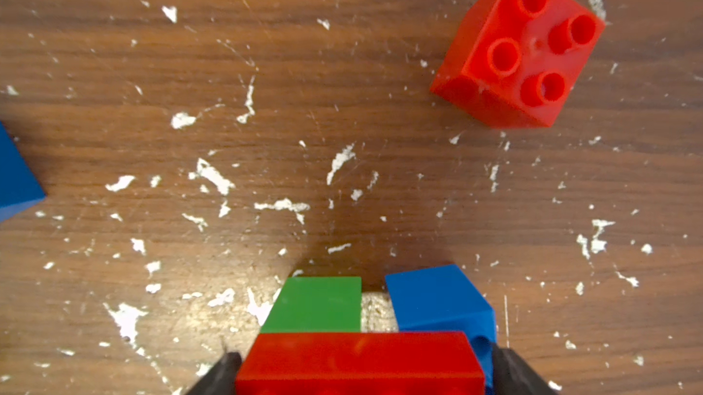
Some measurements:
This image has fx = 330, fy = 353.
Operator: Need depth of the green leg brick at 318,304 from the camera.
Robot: 0.11 m
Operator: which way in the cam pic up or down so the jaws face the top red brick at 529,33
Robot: up
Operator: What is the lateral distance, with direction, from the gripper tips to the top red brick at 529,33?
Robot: right: 0.05 m
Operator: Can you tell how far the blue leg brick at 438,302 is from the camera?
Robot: 0.11 m
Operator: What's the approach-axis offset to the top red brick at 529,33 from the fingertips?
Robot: 0.04 m
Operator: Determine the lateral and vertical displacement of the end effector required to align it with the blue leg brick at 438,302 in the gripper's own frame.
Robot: right: 0.03 m and up: 0.00 m
